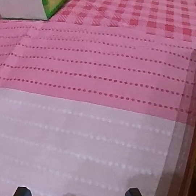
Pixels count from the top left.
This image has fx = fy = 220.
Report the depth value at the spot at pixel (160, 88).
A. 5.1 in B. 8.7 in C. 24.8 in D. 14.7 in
B.
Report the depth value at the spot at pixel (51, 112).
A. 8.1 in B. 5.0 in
A.
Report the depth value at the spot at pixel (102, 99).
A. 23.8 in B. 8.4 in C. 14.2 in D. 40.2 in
B.
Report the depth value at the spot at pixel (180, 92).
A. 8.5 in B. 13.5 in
A.
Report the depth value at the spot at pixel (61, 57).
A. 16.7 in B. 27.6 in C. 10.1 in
C.
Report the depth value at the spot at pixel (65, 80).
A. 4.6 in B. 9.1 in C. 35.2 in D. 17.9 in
B.
